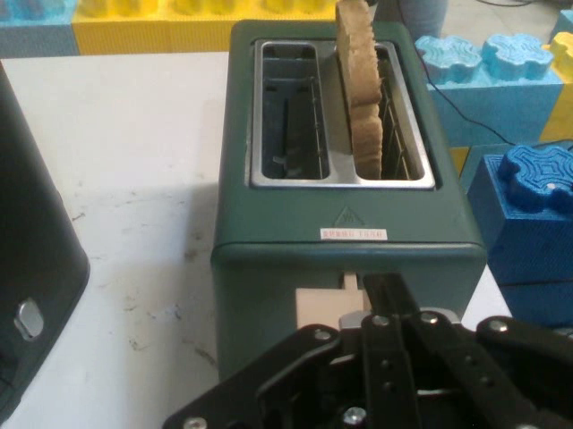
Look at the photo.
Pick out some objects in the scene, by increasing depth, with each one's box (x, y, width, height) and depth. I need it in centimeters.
1. green toaster: [211, 21, 275, 358]; 25.6 cm
2. bread slice: [336, 0, 46, 180]; 26.8 cm
3. dark blue block: [468, 146, 105, 140]; 83.2 cm
4. light blue block: [0, 0, 79, 58]; 84.3 cm
5. yellow block: [73, 0, 263, 55]; 85.5 cm
6. dark blue block: [500, 282, 73, 45]; 99.1 cm
7. light blue block: [415, 36, 67, 48]; 106.4 cm
8. light blue block: [416, 34, 147, 113]; 108.5 cm
9. yellow block: [450, 147, 19, 29]; 119.2 cm

